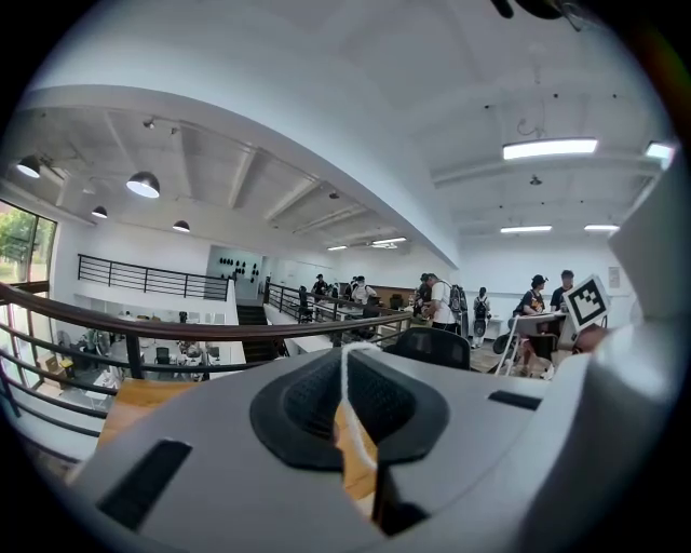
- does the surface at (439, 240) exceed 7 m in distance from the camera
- no
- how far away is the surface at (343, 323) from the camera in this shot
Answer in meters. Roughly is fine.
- 1.3 m
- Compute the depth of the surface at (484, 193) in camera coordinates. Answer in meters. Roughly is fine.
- 2.7 m
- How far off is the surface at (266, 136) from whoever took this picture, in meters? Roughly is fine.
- 0.8 m
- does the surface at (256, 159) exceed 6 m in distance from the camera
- no
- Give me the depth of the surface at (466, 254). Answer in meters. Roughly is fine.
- 4.4 m
